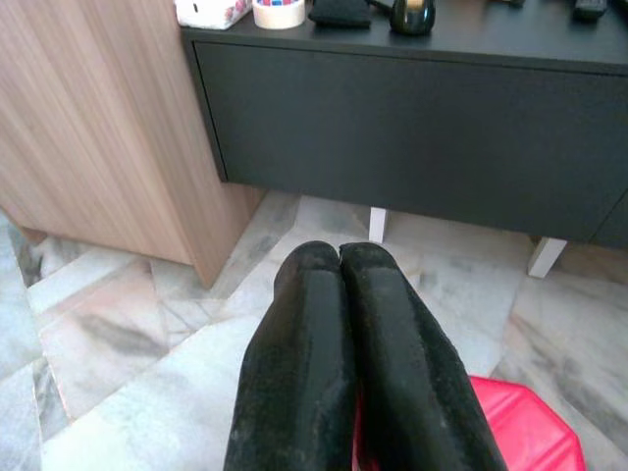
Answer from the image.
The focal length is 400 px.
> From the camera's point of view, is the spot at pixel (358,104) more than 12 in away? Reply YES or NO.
YES
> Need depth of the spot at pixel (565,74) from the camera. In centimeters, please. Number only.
55.2
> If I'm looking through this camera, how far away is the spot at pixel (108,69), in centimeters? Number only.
56.9
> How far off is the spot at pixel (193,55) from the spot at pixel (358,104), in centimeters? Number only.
30.2
